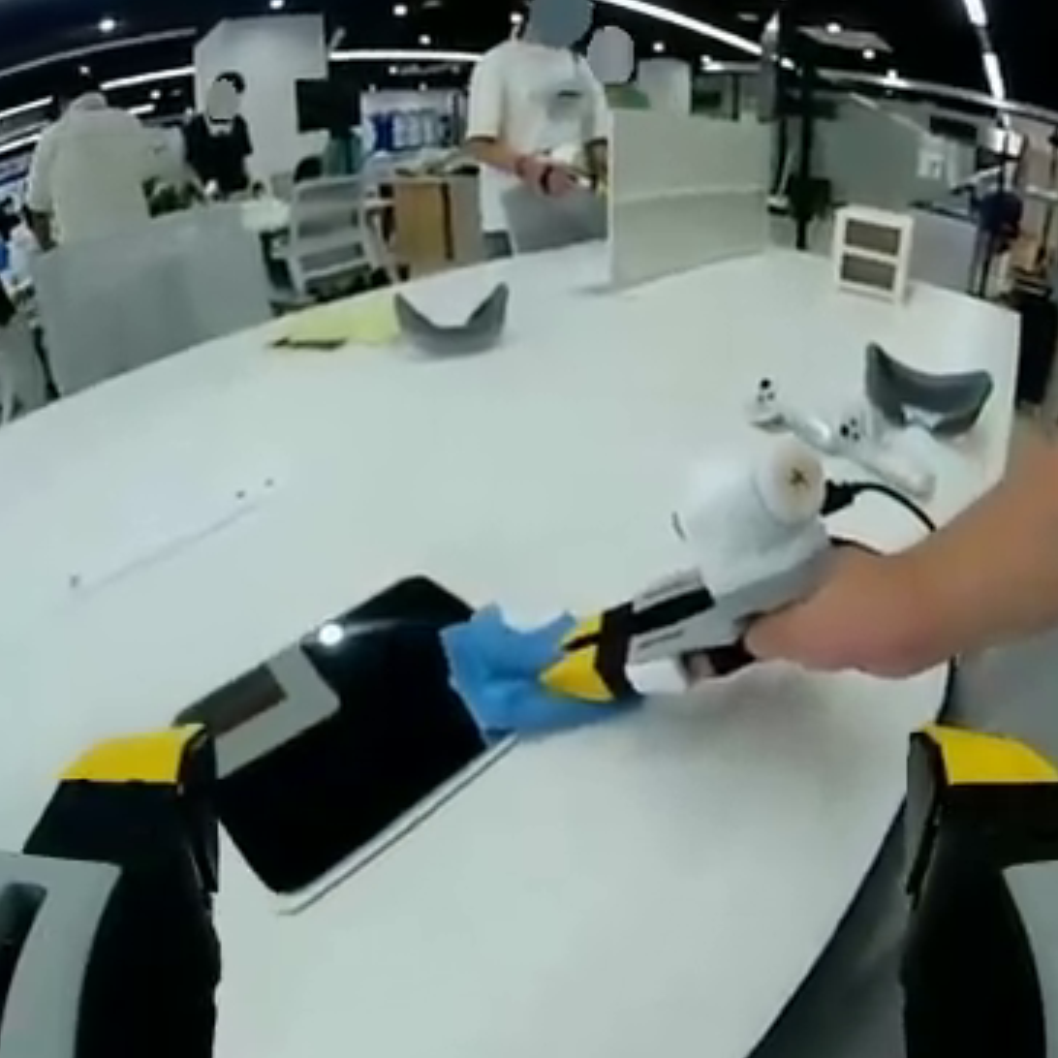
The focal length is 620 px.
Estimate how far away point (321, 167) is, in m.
3.49
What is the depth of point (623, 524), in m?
0.53
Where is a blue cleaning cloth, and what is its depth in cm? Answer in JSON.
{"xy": [495, 658], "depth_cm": 36.5}
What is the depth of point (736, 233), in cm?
150.1
